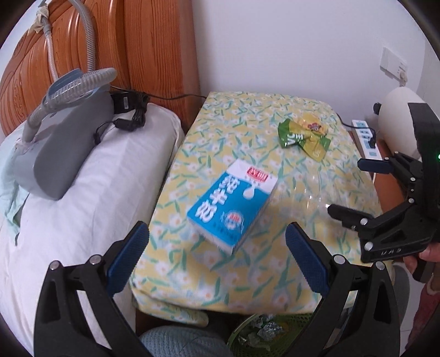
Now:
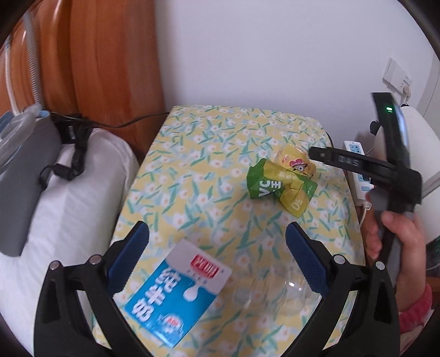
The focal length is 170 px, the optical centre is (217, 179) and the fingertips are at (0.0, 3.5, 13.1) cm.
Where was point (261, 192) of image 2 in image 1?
[289, 141]
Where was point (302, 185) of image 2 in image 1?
[319, 140]
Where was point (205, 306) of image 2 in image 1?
[261, 203]
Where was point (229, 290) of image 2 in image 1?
[273, 209]
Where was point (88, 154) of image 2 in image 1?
[147, 115]
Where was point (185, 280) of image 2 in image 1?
[243, 184]
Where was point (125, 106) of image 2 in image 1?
[177, 84]
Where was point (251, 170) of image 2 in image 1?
[280, 125]
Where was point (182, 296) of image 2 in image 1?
[242, 195]
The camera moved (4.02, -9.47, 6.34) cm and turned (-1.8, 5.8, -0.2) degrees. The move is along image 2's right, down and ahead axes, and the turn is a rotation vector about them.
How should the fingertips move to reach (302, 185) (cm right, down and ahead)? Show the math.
Same point in image 1: (319, 140)
Lens distortion: too large to triangulate
Depth ≈ 23.2 cm
Right of the camera ≈ 12.8 cm
Down from the camera ≈ 1.0 cm
From the fingertips = (right, down, depth) - fingertips = (12.8, 1.0, 23.2) - (0.0, 3.5, 13.1) = (12.8, -2.5, 10.1) cm
Between the fingers? no
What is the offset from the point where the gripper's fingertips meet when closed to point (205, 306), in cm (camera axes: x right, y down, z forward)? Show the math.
Same point in image 1: (261, 203)
Lens distortion: too large to triangulate
Depth ≈ 12.2 cm
Right of the camera ≈ -1.1 cm
Down from the camera ≈ 11.6 cm
From the fingertips = (right, down, depth) - fingertips = (-1.1, 11.6, 12.2) - (0.0, 3.5, 13.1) = (-1.1, 8.1, -0.9) cm
Between the fingers? no
